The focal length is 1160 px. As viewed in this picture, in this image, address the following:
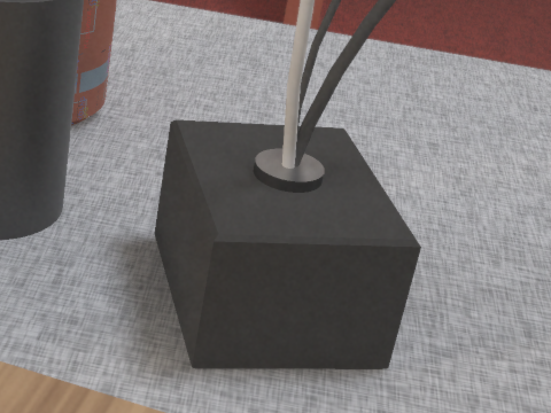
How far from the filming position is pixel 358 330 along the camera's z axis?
461mm

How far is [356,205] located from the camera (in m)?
0.463

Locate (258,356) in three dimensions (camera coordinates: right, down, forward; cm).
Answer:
(-0.7, 5.9, 45.6)

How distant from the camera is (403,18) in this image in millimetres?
2874

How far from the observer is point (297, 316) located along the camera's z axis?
1.477ft

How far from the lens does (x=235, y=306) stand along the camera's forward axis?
0.441 m

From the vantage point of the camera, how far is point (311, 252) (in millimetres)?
436

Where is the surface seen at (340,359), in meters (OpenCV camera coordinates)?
(0.026, 0.061, 0.466)

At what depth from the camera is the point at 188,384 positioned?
1.458 feet

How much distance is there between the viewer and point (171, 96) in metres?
0.677

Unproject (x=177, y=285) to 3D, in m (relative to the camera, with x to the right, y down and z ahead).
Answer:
(-0.041, 0.033, 0.482)

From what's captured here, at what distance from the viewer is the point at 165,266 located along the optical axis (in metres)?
0.506
